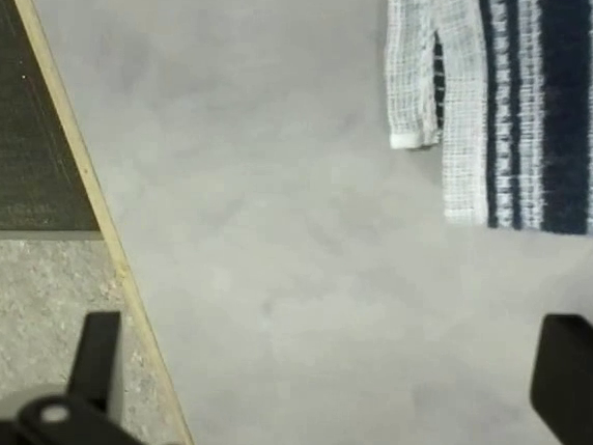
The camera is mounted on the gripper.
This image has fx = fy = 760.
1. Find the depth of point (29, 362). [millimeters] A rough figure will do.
1795 mm.
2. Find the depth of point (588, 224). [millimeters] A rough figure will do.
270 mm.
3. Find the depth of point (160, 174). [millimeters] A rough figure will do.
339 mm.
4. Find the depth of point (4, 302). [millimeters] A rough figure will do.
1694 mm.
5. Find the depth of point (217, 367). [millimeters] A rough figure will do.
405 mm.
